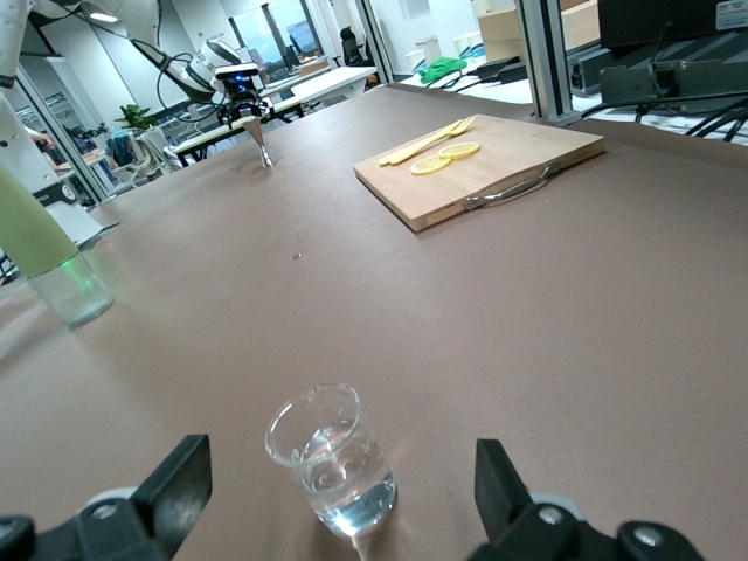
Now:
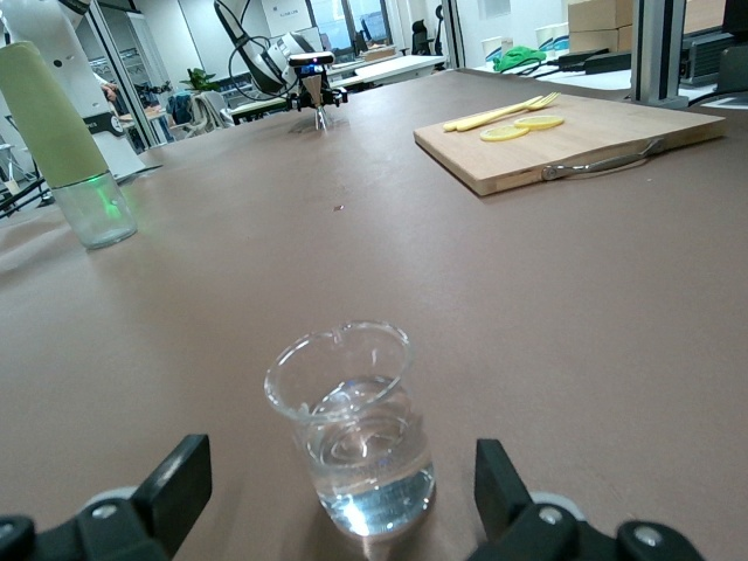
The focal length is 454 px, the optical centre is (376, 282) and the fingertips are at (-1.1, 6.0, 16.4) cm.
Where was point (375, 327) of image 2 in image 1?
[334, 388]
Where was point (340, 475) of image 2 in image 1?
[328, 496]
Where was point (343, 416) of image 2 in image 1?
[323, 458]
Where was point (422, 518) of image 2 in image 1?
[390, 514]
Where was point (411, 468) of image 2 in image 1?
[376, 479]
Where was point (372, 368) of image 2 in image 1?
[337, 416]
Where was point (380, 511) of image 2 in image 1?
[359, 515]
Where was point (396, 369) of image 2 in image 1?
[354, 414]
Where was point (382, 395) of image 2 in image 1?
[349, 434]
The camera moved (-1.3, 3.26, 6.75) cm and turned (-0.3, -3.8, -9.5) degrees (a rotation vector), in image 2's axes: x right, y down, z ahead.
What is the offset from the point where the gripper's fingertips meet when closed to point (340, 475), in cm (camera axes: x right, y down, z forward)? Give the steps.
In image 1: (328, 496)
Lens distortion: small
With the camera's turn undone = (328, 496) rotated by (0.3, 3.8, 9.5) degrees = (324, 483)
Disparity in x = 324 - 340 = -16 px
Pixels from centre = 324 - 376 = -52 px
Depth = (focal length * move right - pixels from centre * move ahead) / disparity = (454 * (-1.3) - (-52) * 6.75) / (-16) = (-590.2 - (-351)) / (-16) = -239.2 / (-16) = 14.9 cm
Right of the camera = (x - centre x) * depth / focal length = (340 - 376) * 14.9 / 454 = -1.2 cm
Down from the camera = (y - centre y) * depth / focal length = (475 - 282) * 14.9 / 454 = 6.3 cm
Offset = (right, down, depth) - fingertips = (-1.2, 6.3, 14.9) - (-1.1, 6.0, 16.4) = (-0.1, 0.3, -1.5) cm
Between the fingers? yes
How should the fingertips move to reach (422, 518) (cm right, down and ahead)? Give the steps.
In image 1: (390, 514)
Lens distortion: small
With the camera's turn undone = (390, 514) rotated by (0.3, 3.8, 9.5) degrees = (382, 513)
Disparity in x = 382 - 422 = -40 px
Pixels from centre = 382 - 376 = 6 px
Depth = (focal length * move right - pixels from centre * move ahead) / disparity = (454 * (-1.3) - 6 * 6.75) / (-40) = (-590.2 - 40.5) / (-40) = -630.7 / (-40) = 15.8 cm
Right of the camera = (x - centre x) * depth / focal length = (422 - 376) * 15.8 / 454 = 1.6 cm
Down from the camera = (y - centre y) * depth / focal length = (518 - 282) * 15.8 / 454 = 8.2 cm
Offset = (right, down, depth) - fingertips = (1.6, 8.2, 15.8) - (-1.1, 6.0, 16.4) = (2.7, 2.2, -0.6) cm
Between the fingers? no
